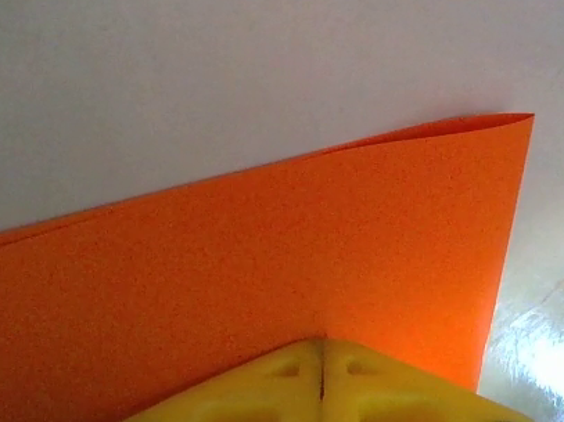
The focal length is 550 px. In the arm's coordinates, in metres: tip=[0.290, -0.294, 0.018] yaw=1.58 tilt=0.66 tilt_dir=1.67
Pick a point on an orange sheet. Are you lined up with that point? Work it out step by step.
Orange sheet: at (22, 339)
Where the gripper would land if it went straight down: (318, 365)
Offset right in the image ≈ -0.041 m
Offset up in the image ≈ 0.026 m
Image right, in the arm's axes = (cos(yaw), sin(yaw)) = (cos(1.58), sin(1.58)) = (-0.009, 1.000)
Image up, in the arm's axes = (-sin(yaw), cos(yaw)) = (-1.000, -0.009)
Move = offset right × image right + offset up × image up = -0.041 × (-0.009, 1.000) + 0.026 × (-1.000, -0.009) = (-0.026, -0.041) m
Target = tip + move = (0.290, -0.294) + (-0.026, -0.041) = (0.264, -0.335) m
Distance to move = √((-0.026)² + (-0.041)²) = 0.049 m
Lined up (within 0.02 m)? 0.049 ≥ 0.02, so no
